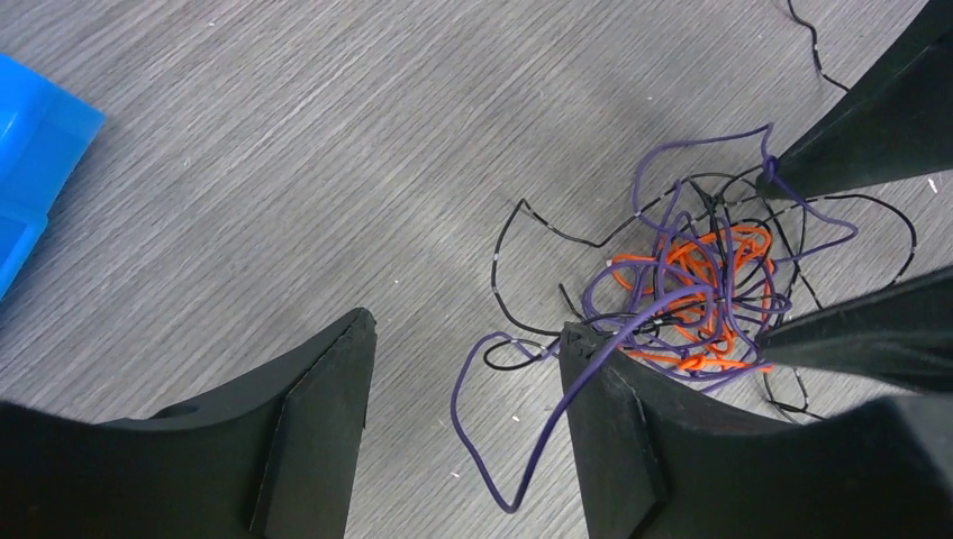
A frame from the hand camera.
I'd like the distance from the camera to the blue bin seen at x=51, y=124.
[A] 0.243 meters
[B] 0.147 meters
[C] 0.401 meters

B

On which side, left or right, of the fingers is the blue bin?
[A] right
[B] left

B

